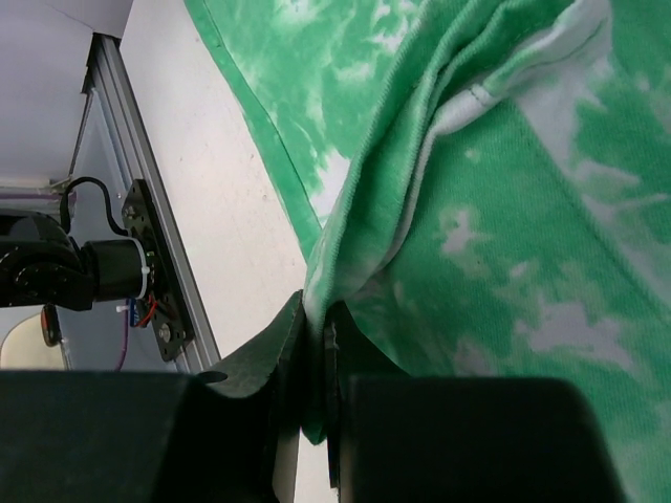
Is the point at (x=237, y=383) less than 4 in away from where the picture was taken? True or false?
True
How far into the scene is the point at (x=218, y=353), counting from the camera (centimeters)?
35.8 cm
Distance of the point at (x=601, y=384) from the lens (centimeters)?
14.0 cm
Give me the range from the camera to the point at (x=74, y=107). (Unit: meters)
0.593 m
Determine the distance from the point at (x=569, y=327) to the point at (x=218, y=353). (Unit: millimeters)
289 mm
